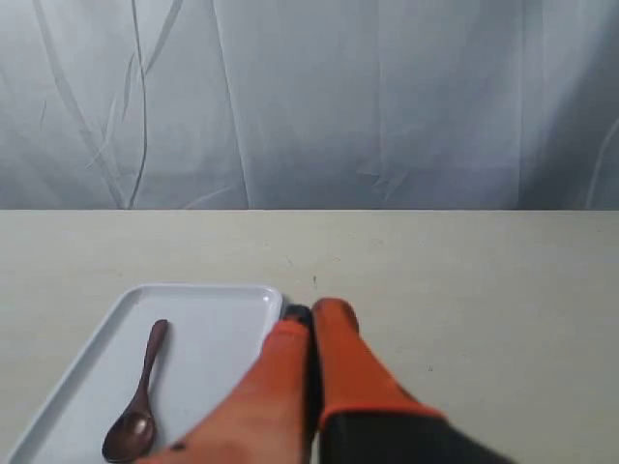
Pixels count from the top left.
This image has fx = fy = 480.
**Question:** Estimate how far from the lens the spoon at [138, 398] is. (in millimeters) No need to be exact. Say it as you would aloud.
**Answer:** Four hundred thirty-three millimetres

**Question:** Camera-wise, the tray at [218, 333] or point [26, 34], which is closer?
**Answer:** The tray at [218, 333]

**Question:** What's the depth to point [205, 39] in millimeters? No need to be exact. Say it as you would aloud.
**Answer:** Seven hundred forty-eight millimetres

